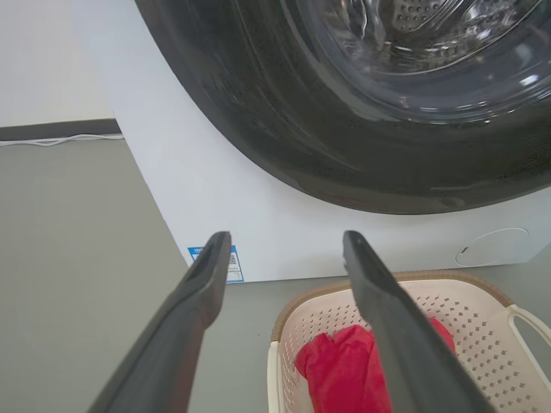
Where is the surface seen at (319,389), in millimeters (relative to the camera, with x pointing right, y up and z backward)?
(60, -250, -367)

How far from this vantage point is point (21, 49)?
0.820 metres

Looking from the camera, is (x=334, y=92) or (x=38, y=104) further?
(x=38, y=104)

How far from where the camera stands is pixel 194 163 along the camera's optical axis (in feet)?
1.006

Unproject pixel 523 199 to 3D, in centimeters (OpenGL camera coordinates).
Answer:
(33.3, 1.0, -35.3)

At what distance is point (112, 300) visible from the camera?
1.625 feet

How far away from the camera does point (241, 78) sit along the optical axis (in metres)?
0.217

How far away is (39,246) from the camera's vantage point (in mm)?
581

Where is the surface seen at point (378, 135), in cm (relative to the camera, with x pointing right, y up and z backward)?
(9.7, 6.7, -26.3)

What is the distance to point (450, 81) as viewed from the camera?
255mm

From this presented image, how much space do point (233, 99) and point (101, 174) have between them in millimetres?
658

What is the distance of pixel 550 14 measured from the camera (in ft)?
0.748

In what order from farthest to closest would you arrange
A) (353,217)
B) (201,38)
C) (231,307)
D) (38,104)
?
(38,104), (231,307), (353,217), (201,38)

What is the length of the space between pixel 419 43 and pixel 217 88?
0.181 m

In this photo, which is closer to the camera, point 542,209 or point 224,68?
point 224,68

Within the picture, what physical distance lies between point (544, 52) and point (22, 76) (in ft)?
4.048

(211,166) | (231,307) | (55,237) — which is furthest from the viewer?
(55,237)

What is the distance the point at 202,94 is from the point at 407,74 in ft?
0.597

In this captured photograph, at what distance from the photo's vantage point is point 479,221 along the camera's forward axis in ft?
1.248

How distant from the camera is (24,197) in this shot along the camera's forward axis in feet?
2.233

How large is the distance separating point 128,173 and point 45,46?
47.2 centimetres

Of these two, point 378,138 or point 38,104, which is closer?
point 378,138

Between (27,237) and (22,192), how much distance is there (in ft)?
0.547
